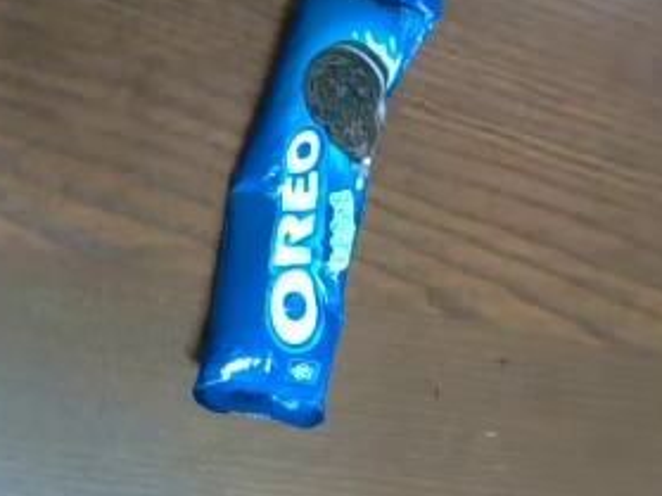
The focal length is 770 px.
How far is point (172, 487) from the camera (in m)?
0.34
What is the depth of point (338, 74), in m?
0.31
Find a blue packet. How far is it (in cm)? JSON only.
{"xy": [364, 24], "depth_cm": 31.0}
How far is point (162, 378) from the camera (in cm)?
32.9
